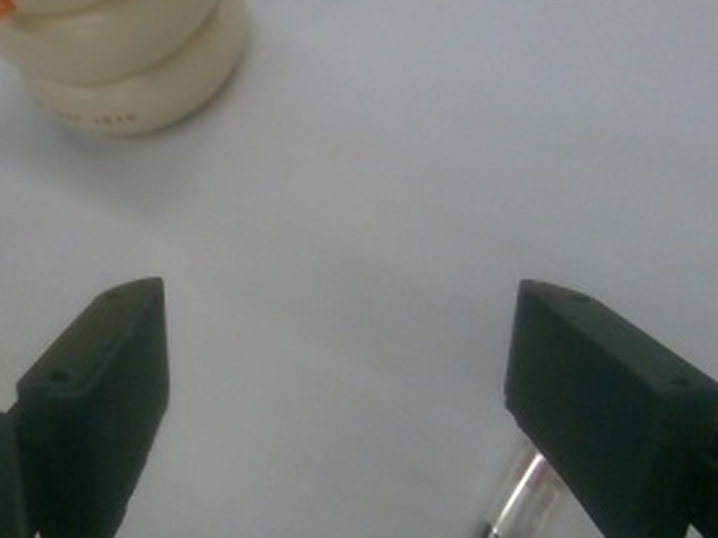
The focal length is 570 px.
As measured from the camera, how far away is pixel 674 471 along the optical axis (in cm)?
7.2

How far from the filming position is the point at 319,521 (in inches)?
6.96

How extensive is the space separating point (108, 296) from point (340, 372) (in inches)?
4.63

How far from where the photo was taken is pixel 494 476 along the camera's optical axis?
0.593 feet

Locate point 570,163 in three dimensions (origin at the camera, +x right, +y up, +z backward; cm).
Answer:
(7.8, 4.0, -22.5)

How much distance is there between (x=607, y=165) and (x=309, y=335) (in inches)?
5.01

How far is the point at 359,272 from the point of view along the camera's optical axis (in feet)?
0.689

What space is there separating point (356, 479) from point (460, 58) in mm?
175

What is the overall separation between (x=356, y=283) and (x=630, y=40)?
0.153 meters

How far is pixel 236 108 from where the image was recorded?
244 millimetres

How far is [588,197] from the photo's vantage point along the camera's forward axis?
8.62 inches

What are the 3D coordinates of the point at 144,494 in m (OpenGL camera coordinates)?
(-0.071, -0.075, -0.181)

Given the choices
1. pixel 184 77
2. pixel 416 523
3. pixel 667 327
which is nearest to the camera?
pixel 416 523

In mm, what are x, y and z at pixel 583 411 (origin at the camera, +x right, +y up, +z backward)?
(31, -20, -83)

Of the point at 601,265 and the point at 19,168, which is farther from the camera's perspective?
the point at 19,168

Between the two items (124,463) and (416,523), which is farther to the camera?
(416,523)

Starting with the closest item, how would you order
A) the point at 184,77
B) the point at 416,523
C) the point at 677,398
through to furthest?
1. the point at 677,398
2. the point at 416,523
3. the point at 184,77

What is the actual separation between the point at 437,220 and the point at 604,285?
0.199ft

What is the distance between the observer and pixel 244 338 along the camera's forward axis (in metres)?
0.202

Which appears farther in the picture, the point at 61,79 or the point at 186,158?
the point at 186,158

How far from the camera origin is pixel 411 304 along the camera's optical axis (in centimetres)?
20.5

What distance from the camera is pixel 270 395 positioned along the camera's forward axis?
193mm

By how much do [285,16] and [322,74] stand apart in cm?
4.1
